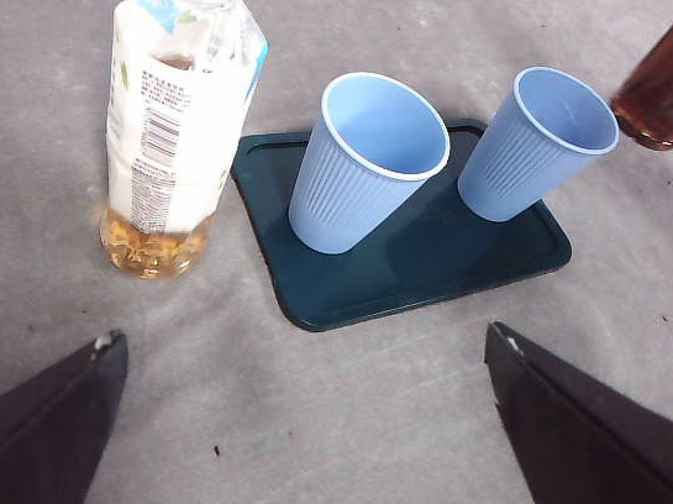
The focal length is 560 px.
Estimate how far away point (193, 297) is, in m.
0.35
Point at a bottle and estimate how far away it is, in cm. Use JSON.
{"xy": [190, 47], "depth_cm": 22.3}
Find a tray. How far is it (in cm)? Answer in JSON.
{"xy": [435, 251], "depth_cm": 42.7}
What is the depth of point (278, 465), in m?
0.31
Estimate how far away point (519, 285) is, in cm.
44.1
